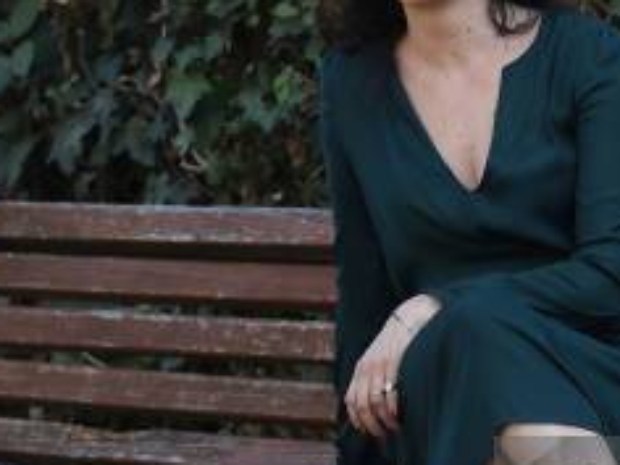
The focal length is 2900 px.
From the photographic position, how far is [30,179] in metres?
6.23

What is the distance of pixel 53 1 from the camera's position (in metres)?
6.03

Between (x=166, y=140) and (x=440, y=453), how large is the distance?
1.95m

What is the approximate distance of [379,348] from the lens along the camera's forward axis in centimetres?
436

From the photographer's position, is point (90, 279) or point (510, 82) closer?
point (510, 82)

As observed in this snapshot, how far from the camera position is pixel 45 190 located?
20.6ft

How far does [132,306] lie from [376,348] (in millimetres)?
1592

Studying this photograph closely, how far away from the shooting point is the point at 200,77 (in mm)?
5820

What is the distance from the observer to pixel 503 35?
4590 millimetres

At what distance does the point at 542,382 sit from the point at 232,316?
1.43 meters

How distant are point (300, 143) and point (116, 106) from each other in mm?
473

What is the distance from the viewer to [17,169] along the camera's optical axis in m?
6.09

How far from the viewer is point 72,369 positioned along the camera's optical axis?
5.45 m

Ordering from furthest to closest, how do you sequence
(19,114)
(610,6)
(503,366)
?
(19,114)
(610,6)
(503,366)

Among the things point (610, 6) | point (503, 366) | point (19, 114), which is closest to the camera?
point (503, 366)

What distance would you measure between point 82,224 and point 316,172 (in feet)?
1.65

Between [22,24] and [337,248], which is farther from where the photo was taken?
[22,24]

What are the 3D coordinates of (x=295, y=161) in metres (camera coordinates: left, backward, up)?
(0.03, -5.76, 0.14)

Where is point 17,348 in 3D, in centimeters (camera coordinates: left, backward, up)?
(57, -564, -22)

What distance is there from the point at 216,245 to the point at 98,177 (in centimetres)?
82

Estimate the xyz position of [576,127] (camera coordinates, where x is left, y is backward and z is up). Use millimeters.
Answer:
(-409, -4451, 161)

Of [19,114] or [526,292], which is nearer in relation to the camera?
[526,292]

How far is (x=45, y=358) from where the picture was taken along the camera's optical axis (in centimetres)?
594
